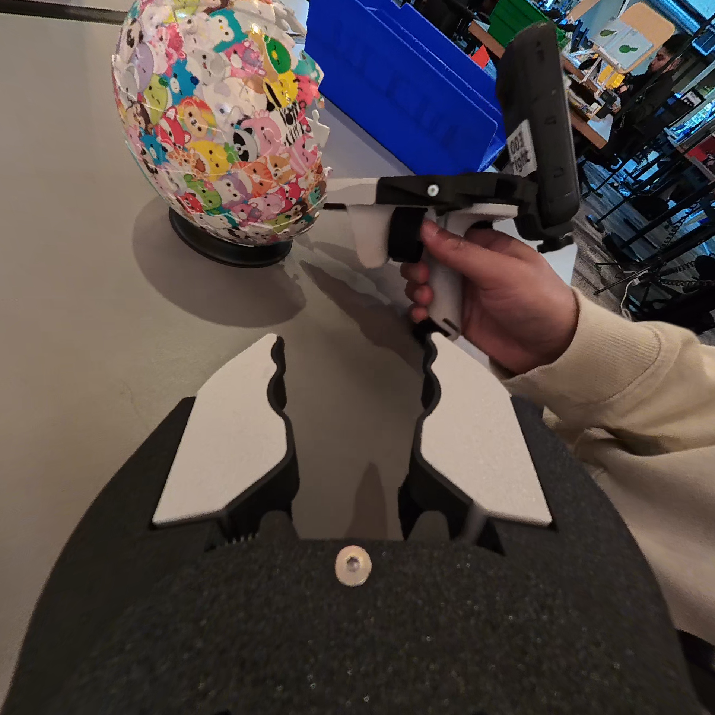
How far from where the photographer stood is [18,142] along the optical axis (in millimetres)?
199

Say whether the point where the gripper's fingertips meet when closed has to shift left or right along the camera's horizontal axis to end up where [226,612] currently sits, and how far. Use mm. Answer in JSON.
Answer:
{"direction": "left", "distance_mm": 18}

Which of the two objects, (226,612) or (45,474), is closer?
(226,612)

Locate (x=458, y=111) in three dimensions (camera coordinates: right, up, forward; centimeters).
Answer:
(11.9, 29.0, 35.4)

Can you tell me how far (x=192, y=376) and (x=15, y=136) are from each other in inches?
8.14

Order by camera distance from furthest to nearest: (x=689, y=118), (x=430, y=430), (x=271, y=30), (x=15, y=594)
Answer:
1. (x=689, y=118)
2. (x=271, y=30)
3. (x=15, y=594)
4. (x=430, y=430)

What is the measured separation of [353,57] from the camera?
0.375 m

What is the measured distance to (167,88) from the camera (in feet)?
0.430

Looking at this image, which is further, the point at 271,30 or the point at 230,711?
the point at 271,30

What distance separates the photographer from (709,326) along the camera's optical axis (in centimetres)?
221.5

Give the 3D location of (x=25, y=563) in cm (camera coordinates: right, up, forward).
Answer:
(-13.0, -8.0, 11.7)

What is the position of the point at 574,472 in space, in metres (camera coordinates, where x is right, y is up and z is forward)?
(0.049, -0.026, 0.068)

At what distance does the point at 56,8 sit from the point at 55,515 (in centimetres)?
44.0

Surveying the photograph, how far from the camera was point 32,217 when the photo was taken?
0.591 ft

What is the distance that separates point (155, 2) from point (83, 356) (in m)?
0.164

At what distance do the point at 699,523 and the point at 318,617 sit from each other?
10.42 inches

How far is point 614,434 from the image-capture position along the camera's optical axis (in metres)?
0.238

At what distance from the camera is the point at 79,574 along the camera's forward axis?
2.02 inches

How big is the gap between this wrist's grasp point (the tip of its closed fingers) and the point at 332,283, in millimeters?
131

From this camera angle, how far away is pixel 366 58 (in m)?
0.367

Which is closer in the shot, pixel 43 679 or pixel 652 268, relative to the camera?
pixel 43 679

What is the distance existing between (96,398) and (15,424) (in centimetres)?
2.9

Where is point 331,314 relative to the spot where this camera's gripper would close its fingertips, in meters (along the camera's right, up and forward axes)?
(-0.019, 0.025, 0.100)

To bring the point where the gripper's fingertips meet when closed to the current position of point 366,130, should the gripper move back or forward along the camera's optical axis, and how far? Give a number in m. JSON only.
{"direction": "forward", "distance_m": 0.283}

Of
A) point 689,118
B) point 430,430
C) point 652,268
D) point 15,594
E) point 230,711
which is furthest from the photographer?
point 689,118

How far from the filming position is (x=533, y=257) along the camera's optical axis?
0.209 m

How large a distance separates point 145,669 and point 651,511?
287 mm
